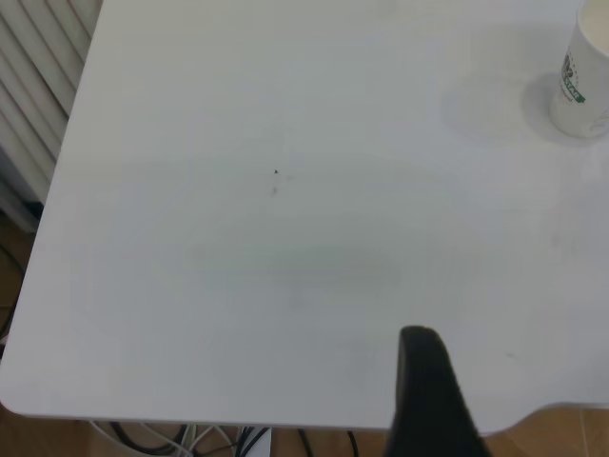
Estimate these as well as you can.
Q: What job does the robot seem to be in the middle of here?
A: Unclear; perhaps approaching the table
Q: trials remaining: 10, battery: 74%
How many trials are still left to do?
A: There are 10 trials remaining.
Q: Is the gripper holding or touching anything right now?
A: Nothing that can be seen
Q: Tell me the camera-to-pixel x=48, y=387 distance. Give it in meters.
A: 0.477
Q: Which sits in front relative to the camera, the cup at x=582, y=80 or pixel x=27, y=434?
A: cup at x=582, y=80
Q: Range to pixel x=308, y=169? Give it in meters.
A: 0.558
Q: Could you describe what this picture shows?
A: A mostly bare white tabletop seen from above, with a white paper cup with green markings at the upper right, a dark gripper finger at the bottom edge, and cables on the floor below.
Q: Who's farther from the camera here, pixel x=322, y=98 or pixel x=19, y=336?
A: pixel x=322, y=98
